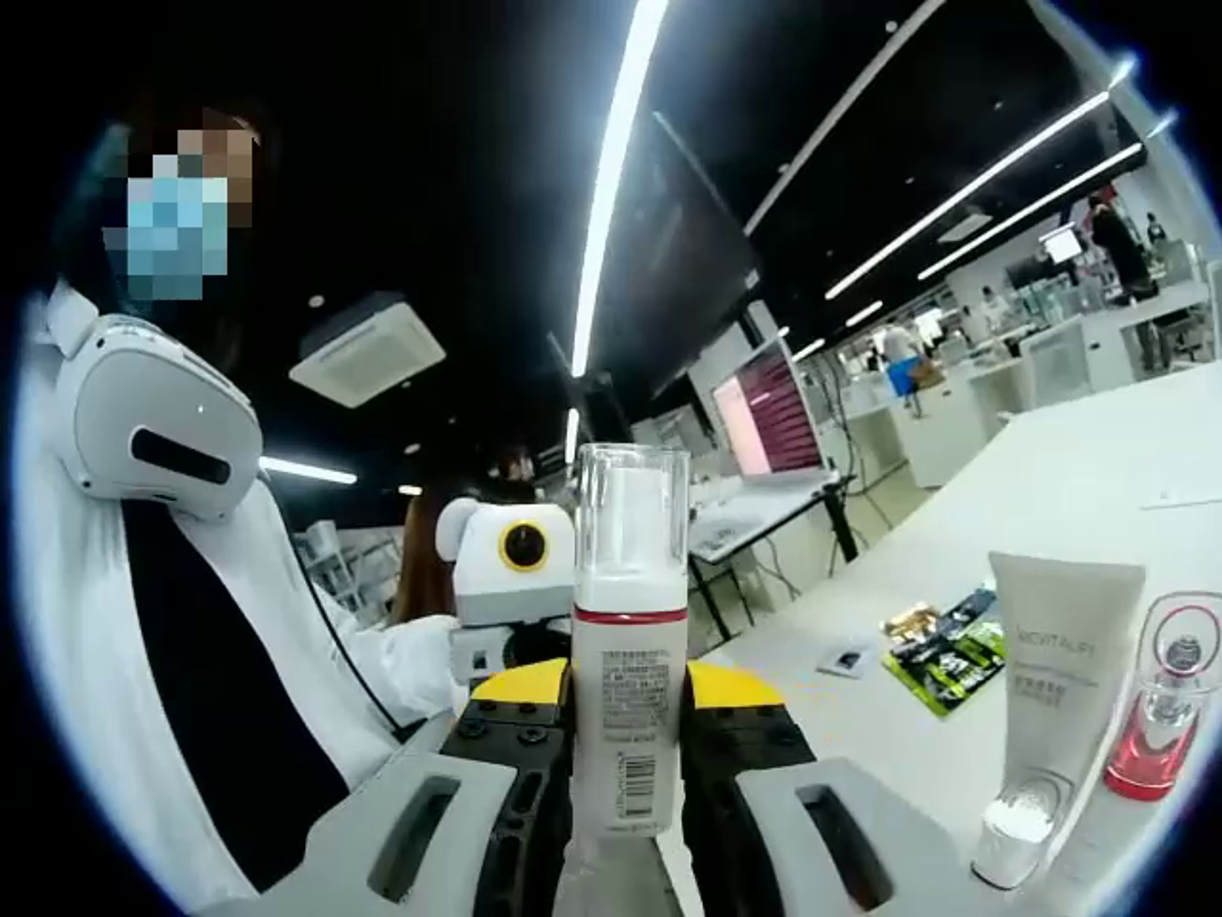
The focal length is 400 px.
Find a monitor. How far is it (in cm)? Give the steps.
Location: (760, 402)
Endpoints: (746, 362), (784, 470)
Size in pixels = sqrt((784 - 746)**2 + (470 - 362)**2) = 114 px
Physical size ~ 21.5 cm
Depth = focal length * physical size / size in pixels = 400 * 21.5 / 114 = 75.4 cm
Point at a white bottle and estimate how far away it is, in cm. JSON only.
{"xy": [631, 616], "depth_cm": 9.4}
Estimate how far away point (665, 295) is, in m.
0.738
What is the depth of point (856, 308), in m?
4.514
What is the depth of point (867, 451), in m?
3.398
